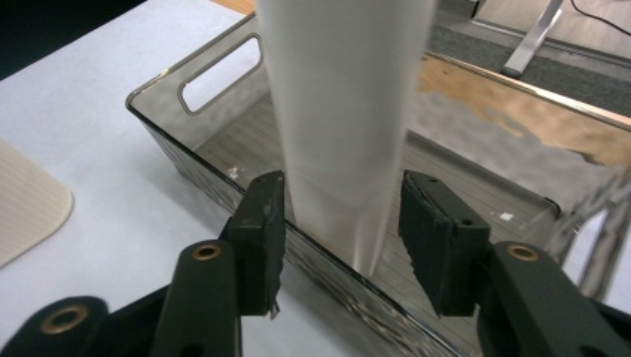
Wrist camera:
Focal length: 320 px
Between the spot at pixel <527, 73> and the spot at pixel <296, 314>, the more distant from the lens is the spot at pixel <527, 73>.
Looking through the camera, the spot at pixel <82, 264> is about 22.8 centimetres away.
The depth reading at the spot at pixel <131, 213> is 24.8 centimetres.
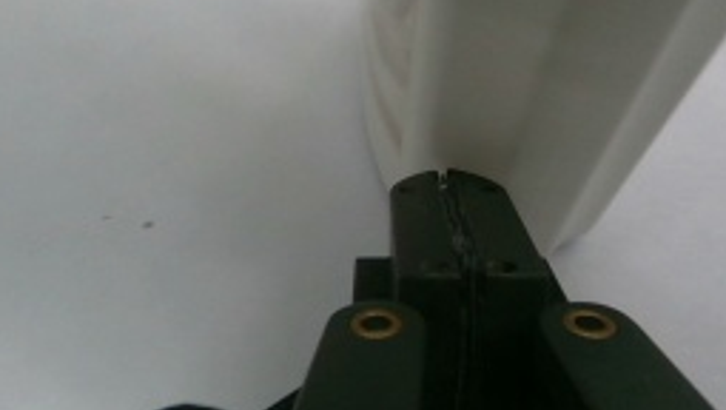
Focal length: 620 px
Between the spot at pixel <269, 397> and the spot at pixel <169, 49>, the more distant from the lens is the spot at pixel <169, 49>.
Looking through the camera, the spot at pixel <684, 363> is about 12.2 centimetres away.
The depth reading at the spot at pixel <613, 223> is 13.6 centimetres.
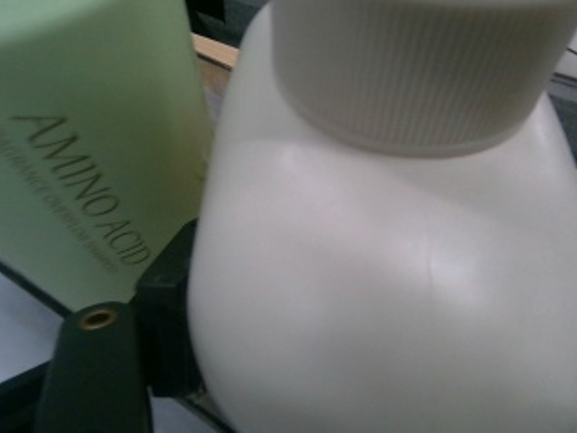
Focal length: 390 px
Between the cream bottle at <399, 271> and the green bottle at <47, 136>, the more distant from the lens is the green bottle.
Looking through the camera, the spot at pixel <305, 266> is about 6.0 centimetres away.
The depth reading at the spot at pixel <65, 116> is 7.7 centimetres.
